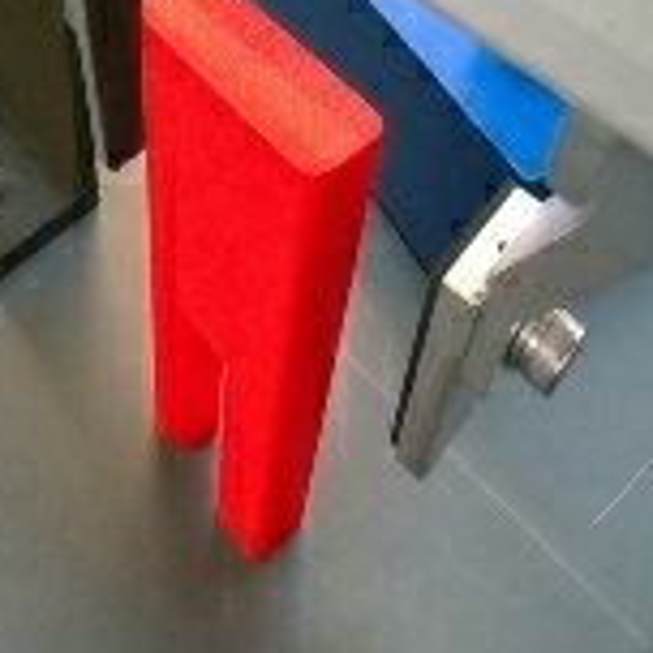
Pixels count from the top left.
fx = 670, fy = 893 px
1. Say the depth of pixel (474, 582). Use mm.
Roughly 190 millimetres
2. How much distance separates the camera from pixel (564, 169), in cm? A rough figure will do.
Roughly 10 centimetres
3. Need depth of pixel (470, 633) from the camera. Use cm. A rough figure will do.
Roughly 18 centimetres
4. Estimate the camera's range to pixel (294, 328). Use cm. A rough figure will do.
Roughly 13 centimetres
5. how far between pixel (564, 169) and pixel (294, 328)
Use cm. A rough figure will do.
Roughly 5 centimetres
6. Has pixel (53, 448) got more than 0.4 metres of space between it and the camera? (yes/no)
No
